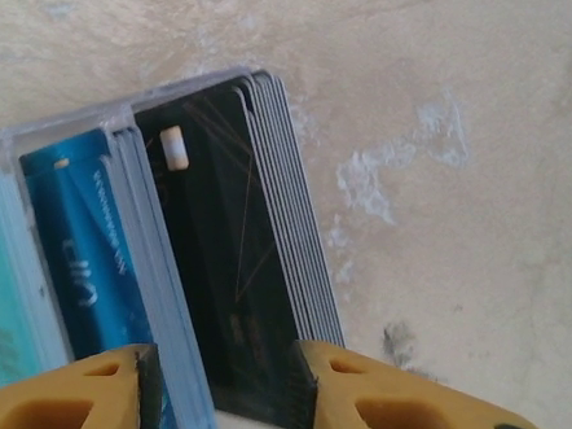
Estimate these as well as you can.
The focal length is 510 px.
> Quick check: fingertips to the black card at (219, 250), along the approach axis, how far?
Around 4.4 centimeters forward.
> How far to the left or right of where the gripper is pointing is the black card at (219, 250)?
That's 0.2 centimeters left.
